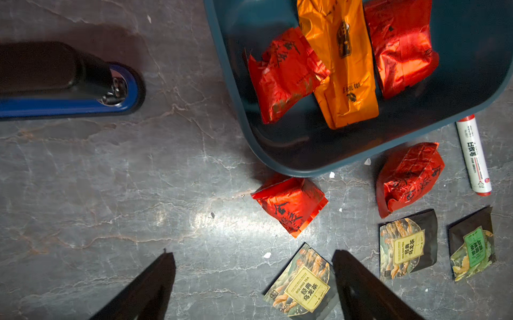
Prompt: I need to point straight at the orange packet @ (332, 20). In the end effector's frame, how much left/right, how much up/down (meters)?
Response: Right: 0.069m, up: 0.119m

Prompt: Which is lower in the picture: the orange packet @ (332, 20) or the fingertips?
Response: The fingertips

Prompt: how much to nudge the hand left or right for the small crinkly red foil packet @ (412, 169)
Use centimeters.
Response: Right: 16.3cm

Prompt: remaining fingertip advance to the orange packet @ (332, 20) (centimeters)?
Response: 13.3cm

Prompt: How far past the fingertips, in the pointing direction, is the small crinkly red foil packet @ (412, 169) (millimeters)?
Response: 98mm

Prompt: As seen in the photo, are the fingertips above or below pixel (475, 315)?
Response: Above

